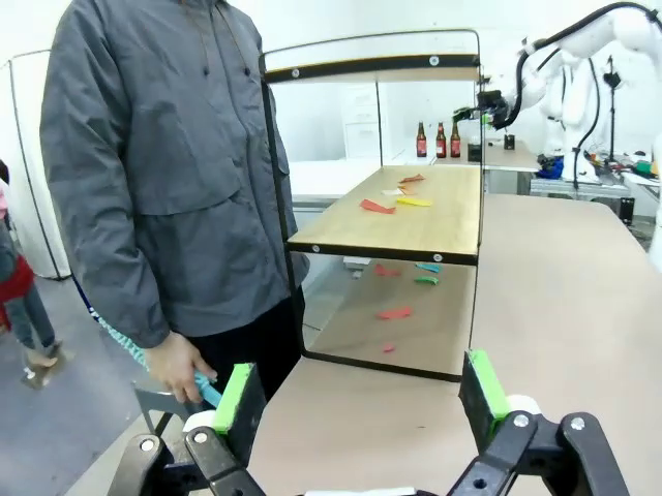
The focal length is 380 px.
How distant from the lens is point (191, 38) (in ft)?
1.602

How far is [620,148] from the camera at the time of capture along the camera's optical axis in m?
2.961

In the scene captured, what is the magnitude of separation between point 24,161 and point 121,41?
2985 millimetres

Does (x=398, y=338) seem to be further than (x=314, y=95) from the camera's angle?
No

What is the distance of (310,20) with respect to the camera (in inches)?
113.34

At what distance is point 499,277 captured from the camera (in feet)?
1.949

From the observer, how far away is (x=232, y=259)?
58.5 centimetres

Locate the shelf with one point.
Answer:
[415,223]

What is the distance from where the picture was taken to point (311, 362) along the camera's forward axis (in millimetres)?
458

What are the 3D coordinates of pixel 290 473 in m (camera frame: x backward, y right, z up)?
(-0.309, -0.043, -0.205)

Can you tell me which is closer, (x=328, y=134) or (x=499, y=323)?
(x=499, y=323)

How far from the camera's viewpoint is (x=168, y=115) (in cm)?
47.0

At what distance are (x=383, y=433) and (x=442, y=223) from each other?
232 mm

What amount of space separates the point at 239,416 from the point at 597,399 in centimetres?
40.5

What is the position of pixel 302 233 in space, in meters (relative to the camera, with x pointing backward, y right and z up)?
(-0.418, -0.038, 0.024)

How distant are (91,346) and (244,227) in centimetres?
187.6

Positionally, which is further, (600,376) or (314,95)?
(314,95)

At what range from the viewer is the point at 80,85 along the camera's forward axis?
37.3 centimetres
